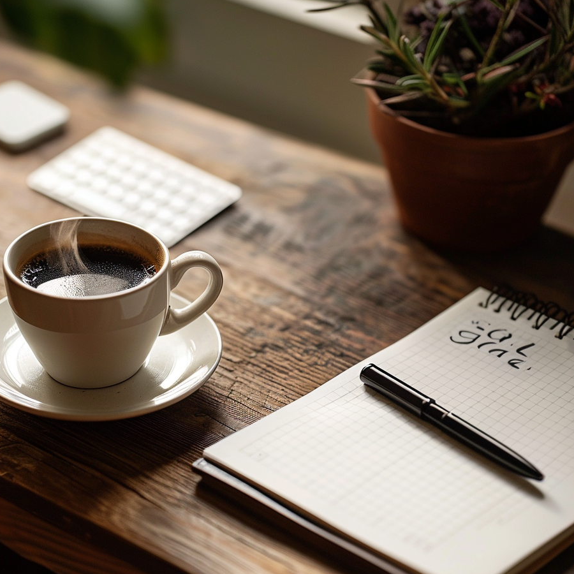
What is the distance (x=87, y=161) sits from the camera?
987 mm

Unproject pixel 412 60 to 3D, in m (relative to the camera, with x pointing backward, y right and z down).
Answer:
(-0.72, 0.13, -0.23)

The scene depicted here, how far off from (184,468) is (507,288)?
0.44 meters

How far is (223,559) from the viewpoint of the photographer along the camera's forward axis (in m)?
0.51

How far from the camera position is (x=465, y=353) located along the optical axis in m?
0.69

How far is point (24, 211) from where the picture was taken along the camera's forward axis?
2.97 feet

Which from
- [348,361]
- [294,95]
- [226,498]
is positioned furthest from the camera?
[294,95]

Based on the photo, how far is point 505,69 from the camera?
707 mm

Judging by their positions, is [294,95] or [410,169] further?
[294,95]

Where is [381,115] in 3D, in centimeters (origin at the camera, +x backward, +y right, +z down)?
(-83, 11, -20)

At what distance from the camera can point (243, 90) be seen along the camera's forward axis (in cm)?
153

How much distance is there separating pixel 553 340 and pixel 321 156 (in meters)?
0.52

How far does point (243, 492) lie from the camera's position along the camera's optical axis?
54 centimetres

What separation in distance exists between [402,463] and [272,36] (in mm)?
1065

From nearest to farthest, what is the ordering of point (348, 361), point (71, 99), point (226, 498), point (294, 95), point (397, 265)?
point (226, 498)
point (348, 361)
point (397, 265)
point (71, 99)
point (294, 95)

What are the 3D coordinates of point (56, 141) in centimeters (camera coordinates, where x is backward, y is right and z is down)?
(-106, -34, -22)

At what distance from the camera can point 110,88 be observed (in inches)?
46.6

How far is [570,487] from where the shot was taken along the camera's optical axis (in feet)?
1.79

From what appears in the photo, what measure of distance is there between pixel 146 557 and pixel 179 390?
5.6 inches

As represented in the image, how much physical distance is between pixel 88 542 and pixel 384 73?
0.58 meters

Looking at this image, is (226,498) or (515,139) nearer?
(226,498)

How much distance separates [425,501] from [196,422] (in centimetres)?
21

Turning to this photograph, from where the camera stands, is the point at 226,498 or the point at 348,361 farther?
the point at 348,361
